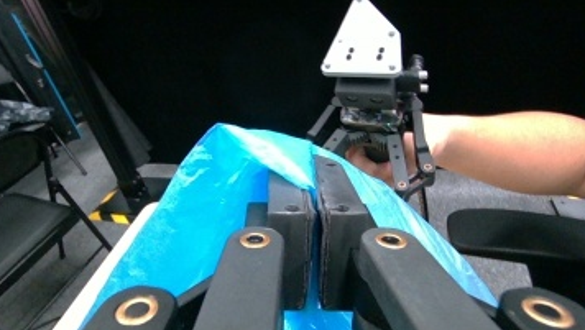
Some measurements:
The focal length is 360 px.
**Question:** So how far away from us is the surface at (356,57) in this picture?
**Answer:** 0.8 feet.

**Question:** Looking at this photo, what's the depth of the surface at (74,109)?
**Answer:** 7.8 feet.

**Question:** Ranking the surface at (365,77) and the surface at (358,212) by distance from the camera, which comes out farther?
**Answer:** The surface at (365,77).

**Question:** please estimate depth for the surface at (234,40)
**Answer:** 4.2 feet.

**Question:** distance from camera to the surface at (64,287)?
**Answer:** 4.7 feet.

